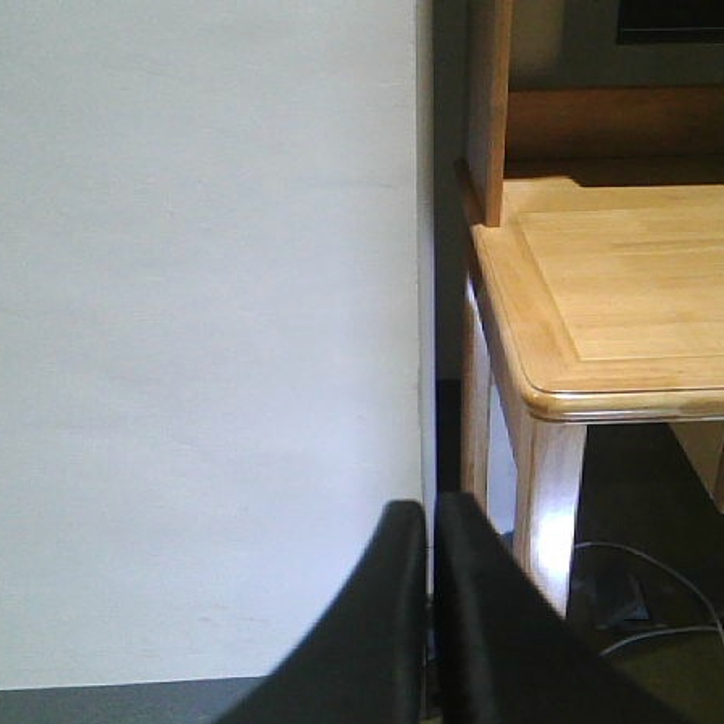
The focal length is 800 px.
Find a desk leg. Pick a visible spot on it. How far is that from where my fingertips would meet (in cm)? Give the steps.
Where the fingertips would meet: pixel (428, 555), depth ≈ 12.0 cm
Desk leg: pixel (549, 458), depth ≈ 55.8 cm
Forward = object depth − fingertip depth = 55.8 − 12.0 = 43.8 cm
Right of the fingertips ≈ 8.5 cm
Down from the fingertips ≈ 4.2 cm
Straight-line distance = √(forward² + right² + down²) = √(43.8² + 8.5² + 4.2²) = 44.8 cm
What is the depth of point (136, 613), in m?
0.91
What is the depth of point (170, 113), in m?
0.69
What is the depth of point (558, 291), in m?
0.64
